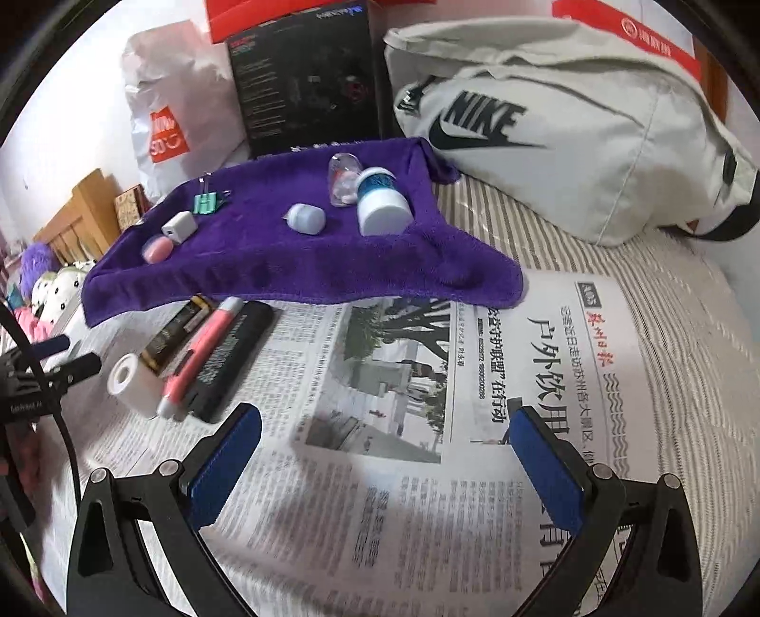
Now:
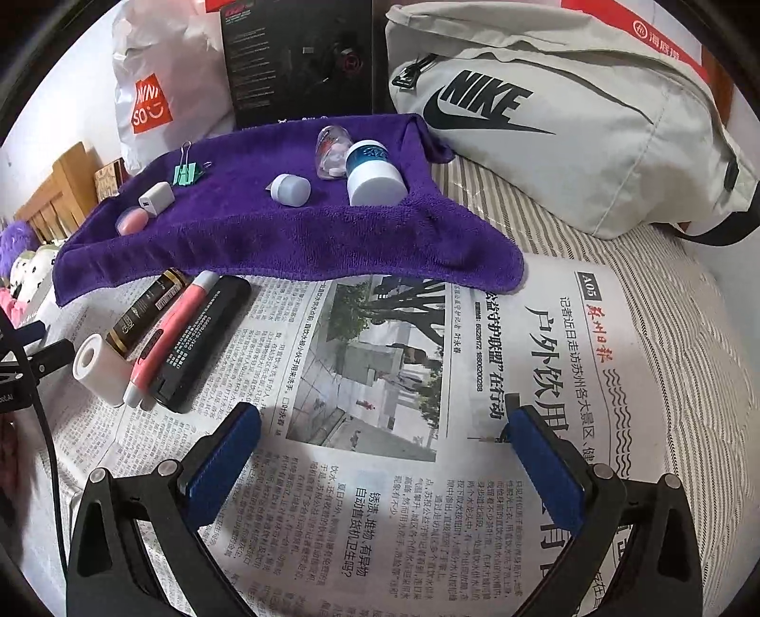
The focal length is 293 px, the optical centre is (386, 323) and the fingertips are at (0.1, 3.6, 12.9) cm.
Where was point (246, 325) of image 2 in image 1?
[270, 345]
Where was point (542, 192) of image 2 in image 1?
[544, 206]
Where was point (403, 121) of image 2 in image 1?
[409, 145]
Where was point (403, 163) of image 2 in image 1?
[410, 188]
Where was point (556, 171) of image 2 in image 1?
[556, 184]
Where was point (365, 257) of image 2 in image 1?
[377, 281]
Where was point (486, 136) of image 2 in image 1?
[487, 155]
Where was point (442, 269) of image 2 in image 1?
[448, 289]
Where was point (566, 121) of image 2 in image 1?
[562, 134]
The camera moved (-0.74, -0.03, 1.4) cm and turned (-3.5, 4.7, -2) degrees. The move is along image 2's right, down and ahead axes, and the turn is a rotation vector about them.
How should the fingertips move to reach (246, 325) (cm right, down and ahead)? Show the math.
Same point in image 1: (270, 345)
Lens distortion: small
Corrected for the turn = (270, 345) rotated by (3.5, -4.7, 2) degrees = (241, 323)
Shift in x = 241 − 246 = -5 px, too small to triangulate
Depth by eye ≈ 13.8 cm
Right of the camera ≈ -7.2 cm
Down from the camera ≈ 0.1 cm
Offset = (right, down, depth) − fingertips = (-7.2, 0.1, 13.8) − (0.1, 3.6, 12.9) = (-7.3, -3.5, 0.9) cm
Is that point where the fingertips would close? no
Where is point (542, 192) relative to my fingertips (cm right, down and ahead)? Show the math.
Same point in image 1: (544, 206)
Lens distortion: significant, but it mostly cancels in the depth
Corrected for the turn = (544, 206) rotated by (3.5, -4.7, 2) degrees = (522, 195)
Shift in x = 522 − 542 = -20 px
Pixels from centre = 522 − 386 = 136 px
Depth = (focal length × move right − pixels from centre × move ahead) / shift = (293 × (-0.74) − 136 × 1.4) / (-20) = (-216.82 − 190.4) / (-20) = -407.22 / (-20) = 20.4 cm
Right of the camera ≈ 13.2 cm
Down from the camera ≈ -11.0 cm
Offset = (right, down, depth) − fingertips = (13.2, -11.0, 20.4) − (0.1, 3.6, 12.9) = (13.1, -14.6, 7.5) cm
Is that point where the fingertips would close? no
